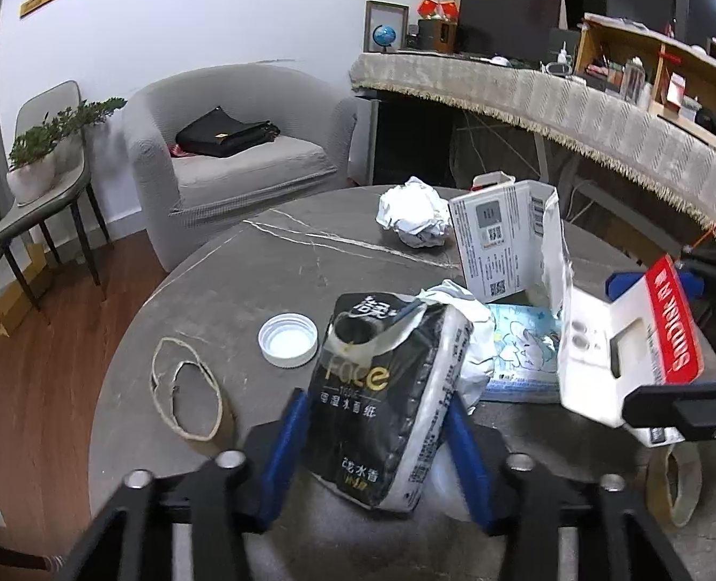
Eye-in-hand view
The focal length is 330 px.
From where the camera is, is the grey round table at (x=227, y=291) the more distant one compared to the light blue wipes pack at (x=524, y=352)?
Yes

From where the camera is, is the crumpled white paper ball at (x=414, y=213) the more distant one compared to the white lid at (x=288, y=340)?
Yes

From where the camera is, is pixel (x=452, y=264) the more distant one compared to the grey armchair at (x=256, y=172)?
No

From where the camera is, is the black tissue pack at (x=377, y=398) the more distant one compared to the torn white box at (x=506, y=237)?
No

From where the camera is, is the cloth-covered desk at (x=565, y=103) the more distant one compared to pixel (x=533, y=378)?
Yes

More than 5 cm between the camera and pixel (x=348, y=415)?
Yes

